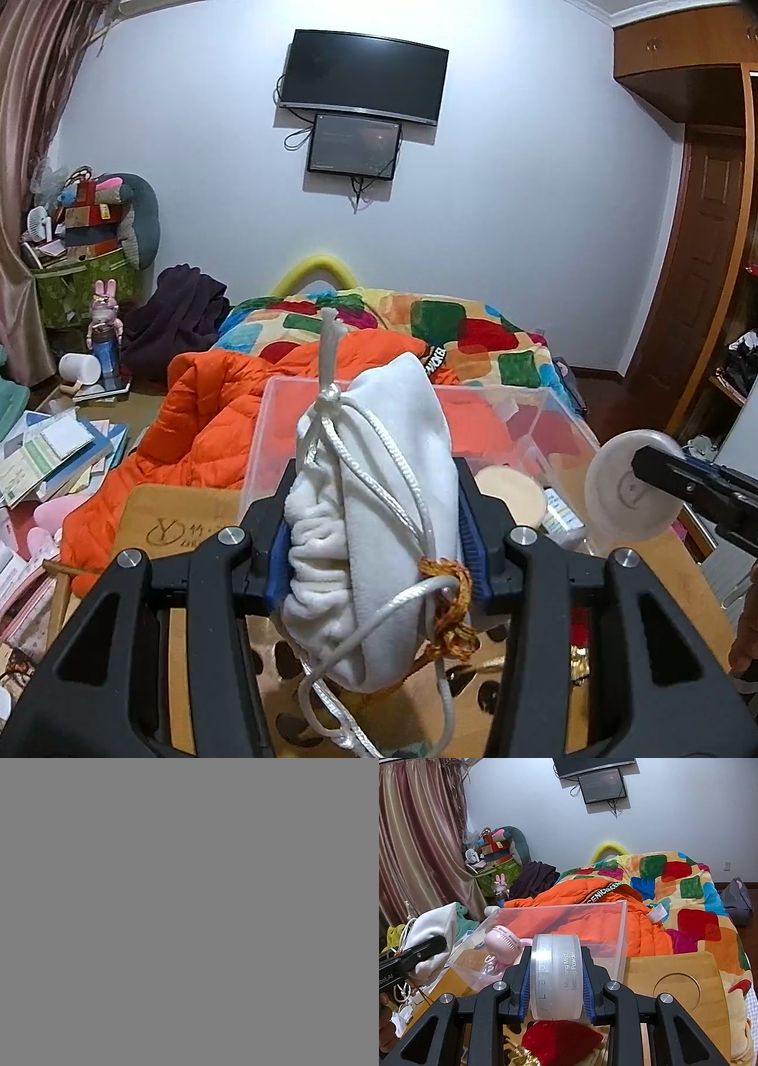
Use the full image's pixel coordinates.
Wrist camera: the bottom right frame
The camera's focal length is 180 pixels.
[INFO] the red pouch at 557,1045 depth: 0.5 feet
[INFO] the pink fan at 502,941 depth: 0.8 feet
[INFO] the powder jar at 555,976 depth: 0.3 feet
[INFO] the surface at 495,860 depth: 5.5 feet
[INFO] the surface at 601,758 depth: 3.6 feet
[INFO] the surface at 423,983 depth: 0.4 feet
